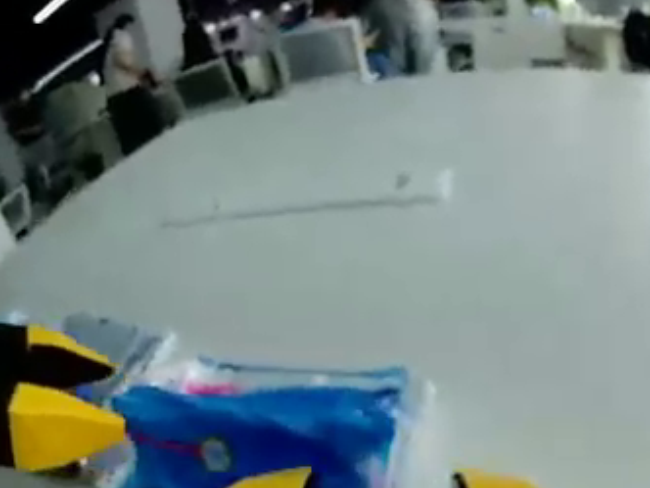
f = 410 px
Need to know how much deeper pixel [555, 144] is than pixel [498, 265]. Seen from the camera, pixel [555, 144] lies further off than pixel [498, 265] by about 0.138 m.
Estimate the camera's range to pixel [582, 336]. The camera sees pixel [582, 336] at a depth of 0.174 m.
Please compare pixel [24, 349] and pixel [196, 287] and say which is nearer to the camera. Comparing pixel [24, 349] and pixel [196, 287], the smaller distance from the camera belongs to pixel [24, 349].
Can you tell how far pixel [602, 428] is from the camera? In camera coordinates, pixel [602, 428] has a depth of 0.130 m.
